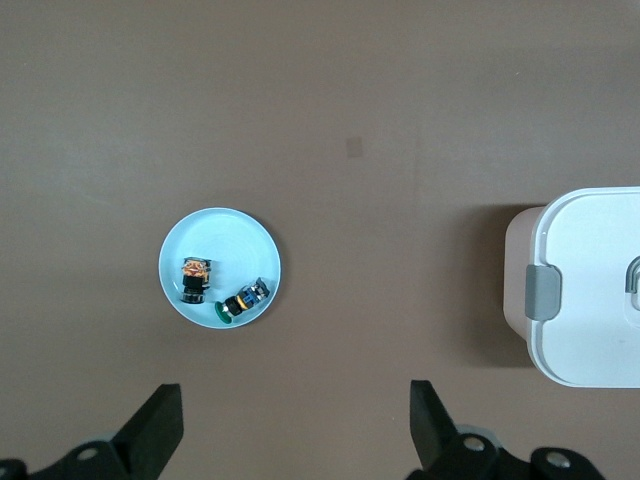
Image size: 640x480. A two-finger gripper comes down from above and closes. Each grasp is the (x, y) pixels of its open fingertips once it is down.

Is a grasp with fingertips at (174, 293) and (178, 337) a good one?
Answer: No

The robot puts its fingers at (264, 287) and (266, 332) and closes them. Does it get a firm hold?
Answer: No

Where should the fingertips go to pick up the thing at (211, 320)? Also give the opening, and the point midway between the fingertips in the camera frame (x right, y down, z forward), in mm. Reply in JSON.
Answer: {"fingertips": [[232, 287], [253, 324]], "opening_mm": 67, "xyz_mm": [-123, 95, 596]}

